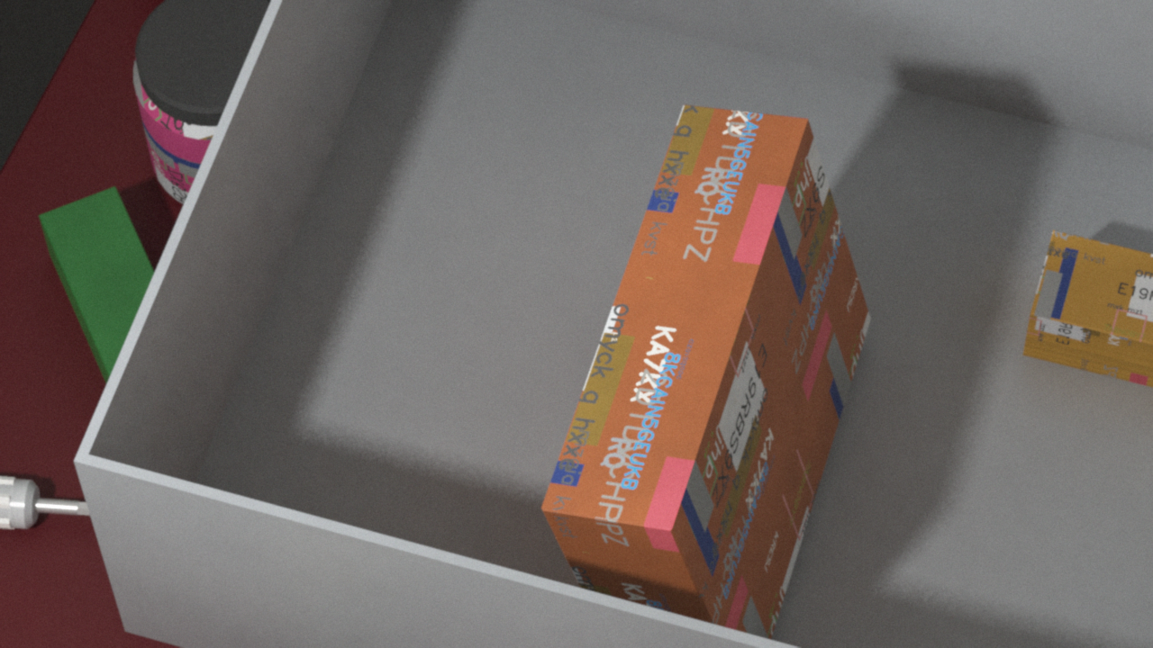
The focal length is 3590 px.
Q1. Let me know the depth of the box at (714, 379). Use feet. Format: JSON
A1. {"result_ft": 5.0}

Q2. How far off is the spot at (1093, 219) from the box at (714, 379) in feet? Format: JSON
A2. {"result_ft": 1.0}

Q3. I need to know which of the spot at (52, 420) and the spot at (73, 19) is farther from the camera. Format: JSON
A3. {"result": "spot at (73, 19)"}

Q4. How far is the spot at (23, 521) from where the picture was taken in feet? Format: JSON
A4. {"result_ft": 5.5}

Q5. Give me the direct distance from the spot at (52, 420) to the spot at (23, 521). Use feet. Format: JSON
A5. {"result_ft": 0.2}

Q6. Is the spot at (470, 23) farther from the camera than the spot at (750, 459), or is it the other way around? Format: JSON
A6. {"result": "spot at (470, 23)"}

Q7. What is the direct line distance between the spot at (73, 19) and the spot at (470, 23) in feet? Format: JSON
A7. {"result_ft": 1.1}

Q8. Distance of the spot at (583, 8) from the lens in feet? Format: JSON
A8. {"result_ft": 6.0}

